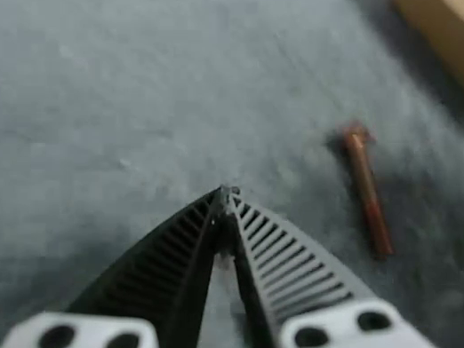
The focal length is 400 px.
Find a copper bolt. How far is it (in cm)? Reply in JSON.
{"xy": [356, 134], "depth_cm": 24.4}
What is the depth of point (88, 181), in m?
0.254
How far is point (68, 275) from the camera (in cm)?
22.0
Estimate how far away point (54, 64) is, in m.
0.322
